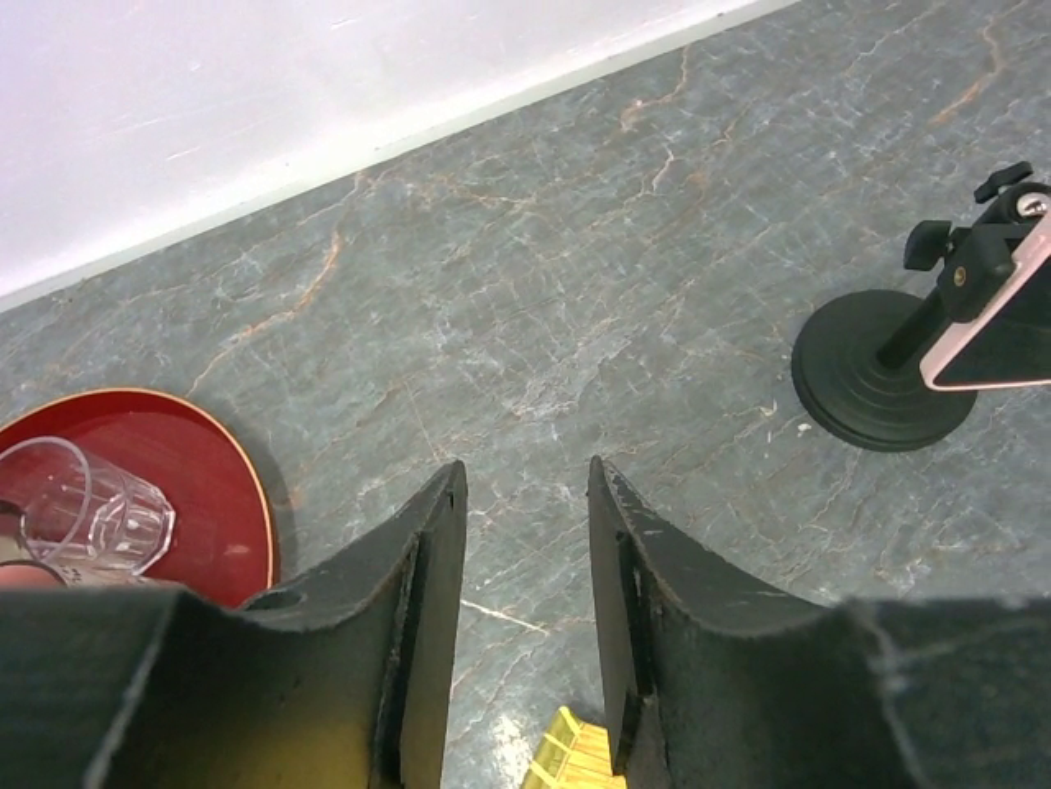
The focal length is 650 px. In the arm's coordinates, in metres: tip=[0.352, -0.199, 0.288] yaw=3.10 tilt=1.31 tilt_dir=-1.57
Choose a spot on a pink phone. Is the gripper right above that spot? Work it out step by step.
Pink phone: pixel (1009, 354)
Where the gripper would land: (599, 611)
Error right in the image ≈ 0.192 m
Error up in the image ≈ 0.089 m
Image right, in the arm's axes = (cos(yaw), sin(yaw)) = (cos(3.10), sin(3.10)) = (-0.999, 0.042)
Image up, in the arm's axes = (-sin(yaw), cos(yaw)) = (-0.042, -0.999)
Move = error right * image right + error up * image up = 0.192 * (-0.999, 0.042) + 0.089 * (-0.042, -0.999) = (-0.196, -0.081) m
Target = tip + move = (0.352, -0.199) + (-0.196, -0.081) = (0.156, -0.280) m
Length of the move = sqrt((-0.196)^2 + (-0.081)^2) = 0.212 m
Lined up (within 0.02 m)? 0.212 >= 0.02, so no
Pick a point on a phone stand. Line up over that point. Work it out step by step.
Phone stand: pixel (859, 349)
Where the gripper would land: (599, 611)
Error right in the image ≈ 0.177 m
Error up in the image ≈ 0.156 m
Image right, in the arm's axes = (cos(yaw), sin(yaw)) = (cos(3.10), sin(3.10)) = (-0.999, 0.042)
Image up, in the arm's axes = (-sin(yaw), cos(yaw)) = (-0.042, -0.999)
Move = error right * image right + error up * image up = 0.177 * (-0.999, 0.042) + 0.156 * (-0.042, -0.999) = (-0.183, -0.148) m
Target = tip + move = (0.352, -0.199) + (-0.183, -0.148) = (0.169, -0.347) m
Length of the move = sqrt((-0.183)^2 + (-0.148)^2) = 0.235 m
Lined up to begin with (within 0.02 m)? 0.235 >= 0.02, so no
